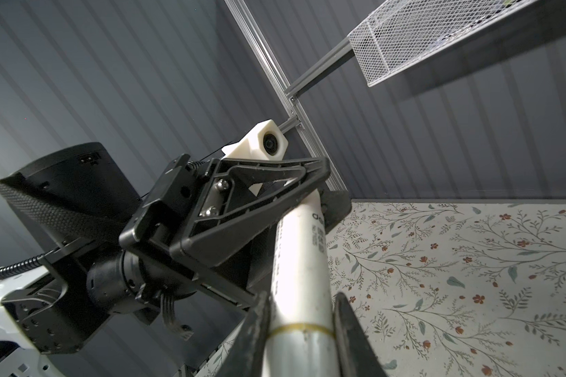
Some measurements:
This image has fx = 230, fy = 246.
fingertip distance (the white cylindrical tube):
1.0 inches
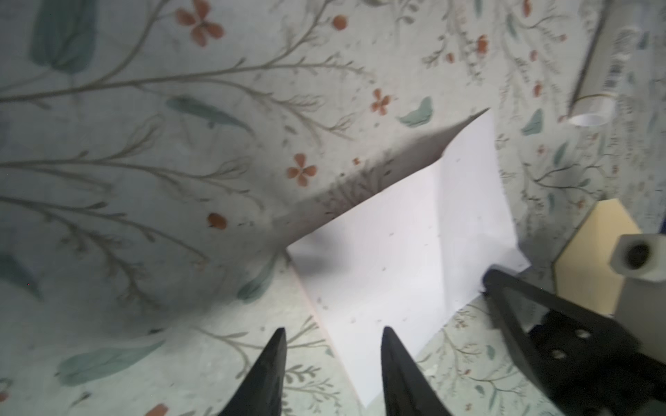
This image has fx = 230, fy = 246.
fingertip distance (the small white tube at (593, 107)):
11.1 inches
